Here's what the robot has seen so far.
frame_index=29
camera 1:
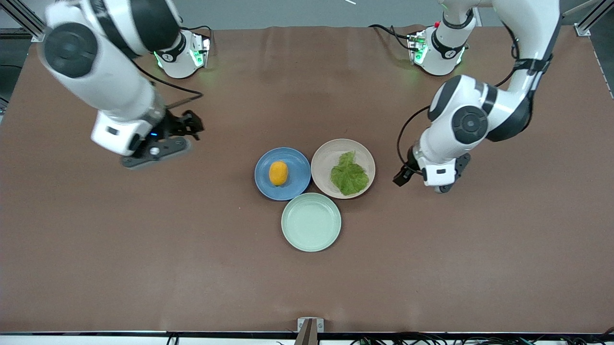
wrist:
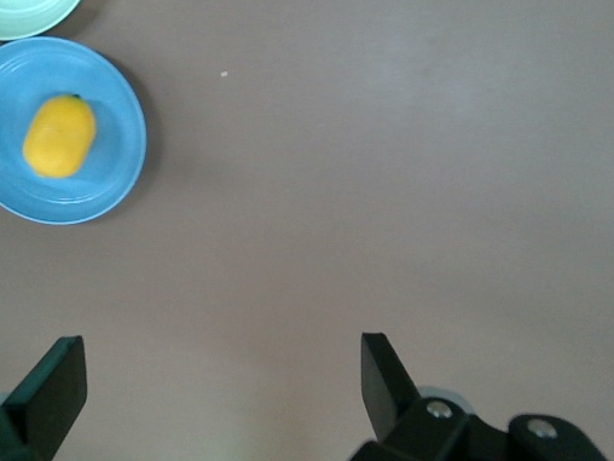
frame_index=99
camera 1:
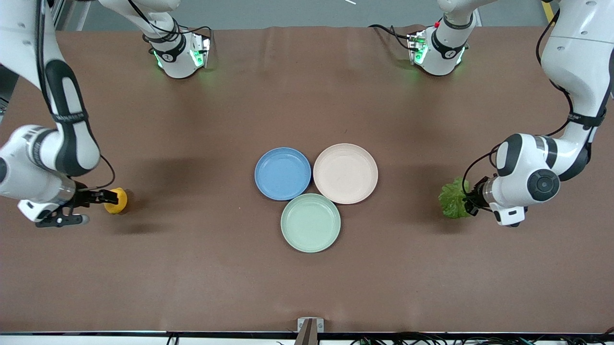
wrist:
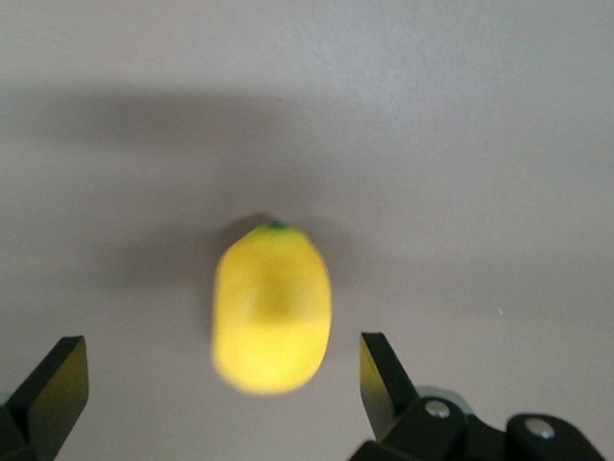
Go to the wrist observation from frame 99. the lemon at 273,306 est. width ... 5.6 cm
